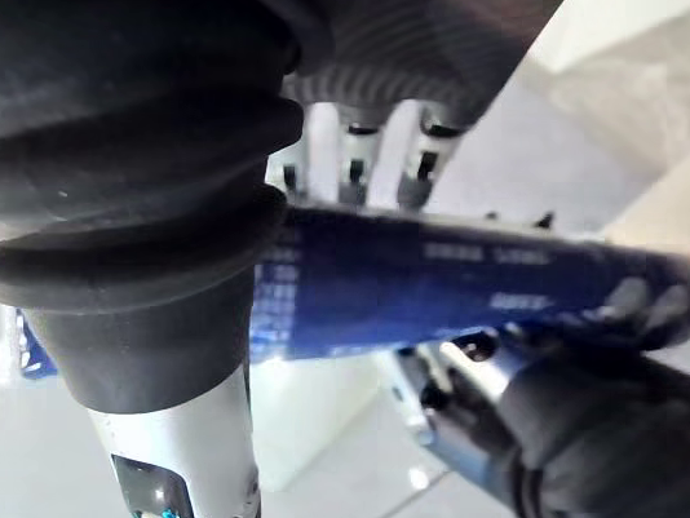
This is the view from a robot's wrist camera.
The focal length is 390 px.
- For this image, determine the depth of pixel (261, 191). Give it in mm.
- 63 mm
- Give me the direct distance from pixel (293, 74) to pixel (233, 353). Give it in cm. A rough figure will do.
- 6 cm
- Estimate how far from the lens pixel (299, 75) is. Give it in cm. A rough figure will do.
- 6 cm
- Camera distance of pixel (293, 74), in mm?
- 62 mm
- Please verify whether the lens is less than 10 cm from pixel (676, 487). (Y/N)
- N
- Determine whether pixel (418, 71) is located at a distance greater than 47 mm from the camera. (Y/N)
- Y
